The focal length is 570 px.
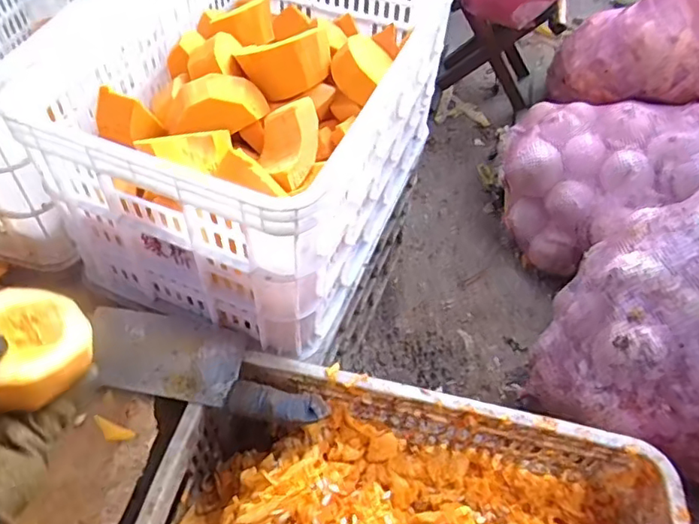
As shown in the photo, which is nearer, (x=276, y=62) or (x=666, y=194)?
(x=276, y=62)

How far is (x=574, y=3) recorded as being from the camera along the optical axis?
79.94 inches

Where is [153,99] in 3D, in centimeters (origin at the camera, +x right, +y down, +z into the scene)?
(-26.5, -22.0, 75.0)

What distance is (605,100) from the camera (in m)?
1.24

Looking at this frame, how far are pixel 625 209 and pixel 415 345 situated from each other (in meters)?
0.45

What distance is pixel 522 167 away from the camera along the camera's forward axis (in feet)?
3.56

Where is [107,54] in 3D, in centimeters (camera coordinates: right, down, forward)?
(-28.9, -24.7, 65.5)

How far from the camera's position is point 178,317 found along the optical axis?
2.267 feet

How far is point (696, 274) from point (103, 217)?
0.73 m

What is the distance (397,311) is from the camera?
3.498 ft

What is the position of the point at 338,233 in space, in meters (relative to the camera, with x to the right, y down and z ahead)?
(-0.013, -0.032, 0.639)

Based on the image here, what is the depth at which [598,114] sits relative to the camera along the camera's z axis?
3.719ft

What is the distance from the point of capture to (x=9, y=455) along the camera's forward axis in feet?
1.16

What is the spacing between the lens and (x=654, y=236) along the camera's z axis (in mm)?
819

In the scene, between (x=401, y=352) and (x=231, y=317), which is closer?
(x=231, y=317)

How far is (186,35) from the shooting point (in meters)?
0.78

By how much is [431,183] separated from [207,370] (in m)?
0.76

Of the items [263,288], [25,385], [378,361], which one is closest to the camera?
[25,385]

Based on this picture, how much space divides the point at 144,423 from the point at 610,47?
3.810ft

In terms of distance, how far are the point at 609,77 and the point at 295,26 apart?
733 millimetres

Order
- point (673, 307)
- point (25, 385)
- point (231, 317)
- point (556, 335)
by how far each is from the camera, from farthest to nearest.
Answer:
point (556, 335) → point (673, 307) → point (231, 317) → point (25, 385)

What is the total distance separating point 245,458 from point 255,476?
8.0 centimetres

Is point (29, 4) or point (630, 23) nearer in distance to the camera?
point (29, 4)
